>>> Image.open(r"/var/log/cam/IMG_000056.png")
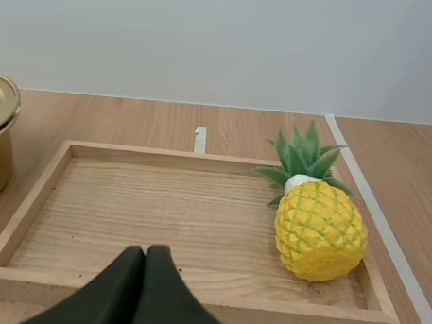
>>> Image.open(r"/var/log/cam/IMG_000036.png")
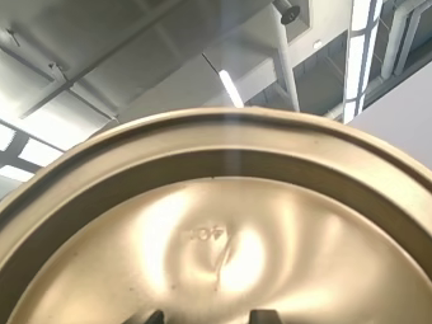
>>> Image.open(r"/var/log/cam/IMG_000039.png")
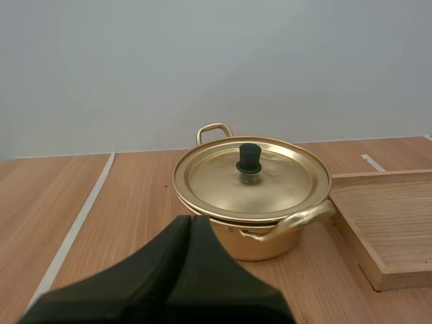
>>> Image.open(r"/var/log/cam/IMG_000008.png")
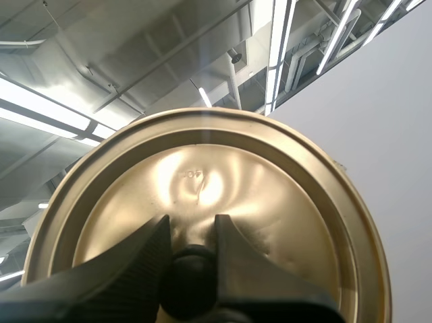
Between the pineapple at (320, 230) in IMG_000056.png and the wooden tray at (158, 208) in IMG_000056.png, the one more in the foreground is the pineapple.
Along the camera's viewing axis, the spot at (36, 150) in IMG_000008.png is 1978 mm out.
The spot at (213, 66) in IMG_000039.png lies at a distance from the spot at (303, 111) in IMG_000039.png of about 181 mm.
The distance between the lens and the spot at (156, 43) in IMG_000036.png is 1985 mm.
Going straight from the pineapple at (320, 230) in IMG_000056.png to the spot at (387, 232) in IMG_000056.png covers 124 mm.
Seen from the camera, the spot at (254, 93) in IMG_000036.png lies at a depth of 2999 mm.
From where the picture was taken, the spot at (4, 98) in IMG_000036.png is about 1857 mm away.
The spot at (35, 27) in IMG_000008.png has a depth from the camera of 1344 mm.
